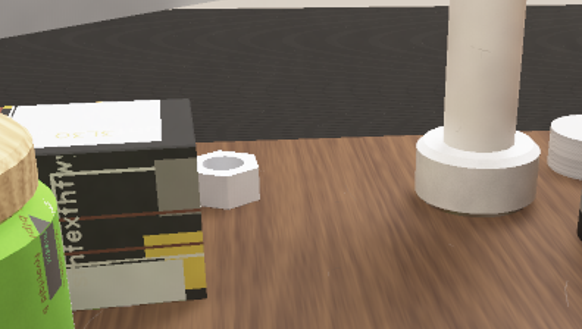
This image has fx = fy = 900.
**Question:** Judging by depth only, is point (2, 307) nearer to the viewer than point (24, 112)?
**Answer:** yes

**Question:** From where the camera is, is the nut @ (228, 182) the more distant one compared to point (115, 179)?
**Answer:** yes

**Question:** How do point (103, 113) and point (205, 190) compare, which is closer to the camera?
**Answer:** point (103, 113)

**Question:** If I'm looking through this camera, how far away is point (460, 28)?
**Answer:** ~0.48 meters

